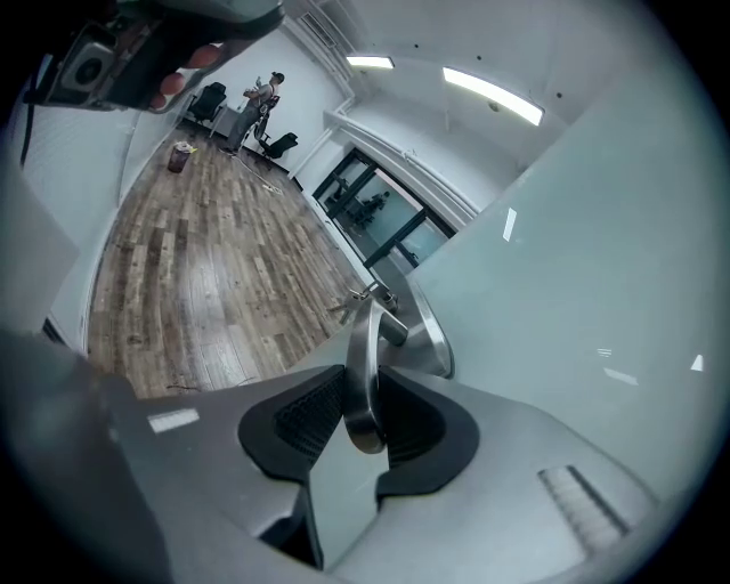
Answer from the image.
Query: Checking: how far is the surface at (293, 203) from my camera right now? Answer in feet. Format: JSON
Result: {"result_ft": 9.6}
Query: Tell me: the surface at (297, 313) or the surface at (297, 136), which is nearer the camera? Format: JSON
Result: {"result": "surface at (297, 313)"}
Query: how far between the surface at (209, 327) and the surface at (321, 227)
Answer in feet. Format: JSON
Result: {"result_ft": 9.1}
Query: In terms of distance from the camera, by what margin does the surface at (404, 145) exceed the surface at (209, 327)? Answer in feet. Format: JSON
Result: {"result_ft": 5.4}
